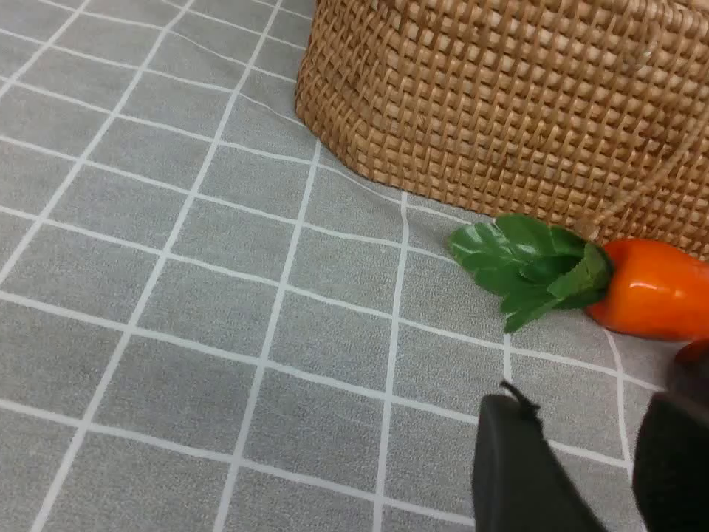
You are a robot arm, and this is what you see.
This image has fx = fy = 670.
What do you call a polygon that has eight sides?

An octagon

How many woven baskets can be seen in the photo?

One

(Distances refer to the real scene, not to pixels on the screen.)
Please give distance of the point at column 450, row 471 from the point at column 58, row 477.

12.7 centimeters

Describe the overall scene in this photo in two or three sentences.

A woven wicker basket sits on a grey cloth patterned with a white grid. Near it lies an orange, carrot-like item with green leaves, partly cut off by the right edge, with something dark beside it. Dark gripper fingers reach in from the bottom right.

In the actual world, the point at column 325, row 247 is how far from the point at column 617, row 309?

13.0 centimeters

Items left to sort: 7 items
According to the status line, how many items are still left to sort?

7 items

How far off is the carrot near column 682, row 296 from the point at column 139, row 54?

29.1 centimeters

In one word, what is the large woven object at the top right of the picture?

Basket

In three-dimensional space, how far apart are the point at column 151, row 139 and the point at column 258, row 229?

7.2 centimeters

